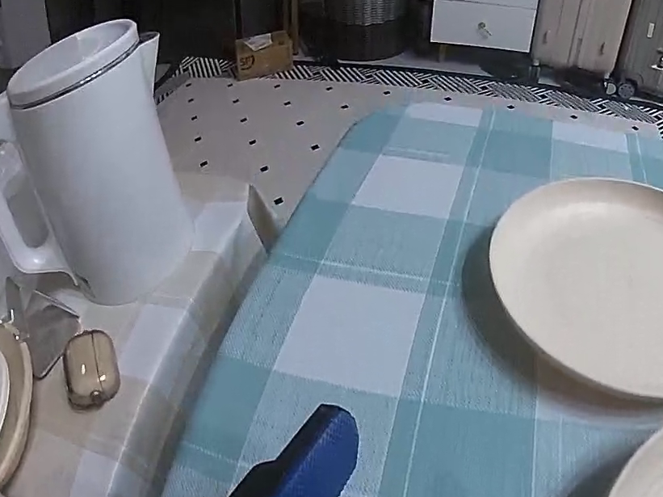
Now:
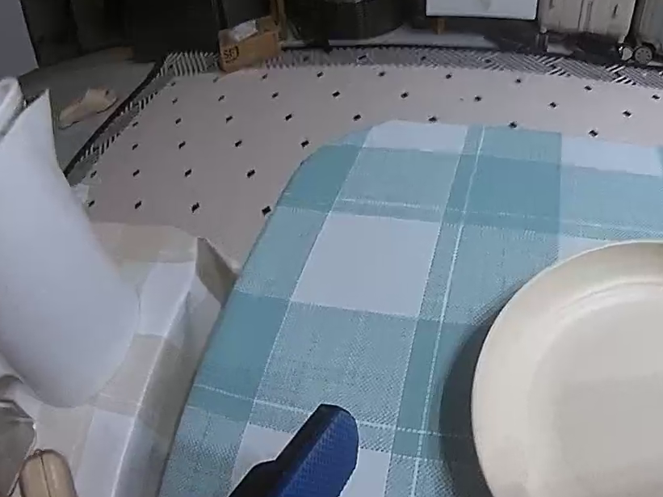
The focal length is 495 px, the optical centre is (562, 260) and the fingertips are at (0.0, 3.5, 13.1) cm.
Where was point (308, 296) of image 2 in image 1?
[365, 202]
